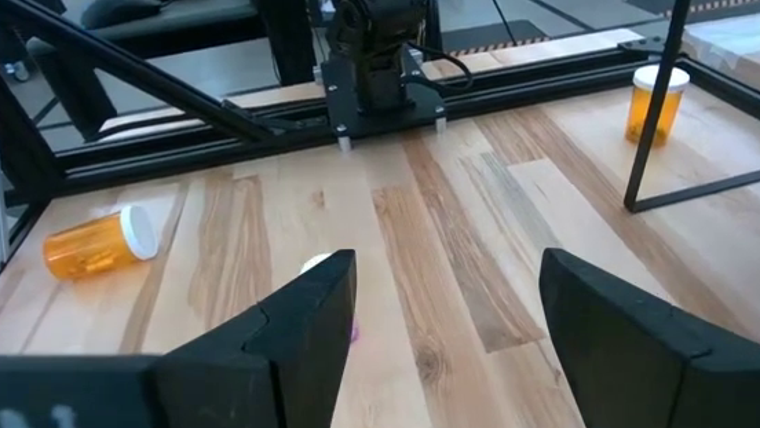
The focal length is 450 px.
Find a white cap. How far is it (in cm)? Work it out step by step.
Pixel: (142, 242)
Edge pixels: (129, 205), (147, 259)
Size in the image = sqrt((147 - 129)^2 + (259 - 205)^2) = 57 px
Actual size: about 4.5 cm
Distance = focal length * actual size / size in the image = 450 * 4.5 / 57 = 35.5 cm
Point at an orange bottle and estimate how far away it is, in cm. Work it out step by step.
Pixel: (110, 242)
Edge pixels: (91, 221), (107, 269)
Size in the image = sqrt((107 - 91)^2 + (269 - 221)^2) = 51 px
Actual size: about 4.0 cm
Distance = focal length * actual size / size in the image = 450 * 4.0 / 51 = 35.3 cm
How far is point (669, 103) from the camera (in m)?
0.41
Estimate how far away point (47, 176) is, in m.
0.44
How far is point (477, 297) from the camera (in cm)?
30.9
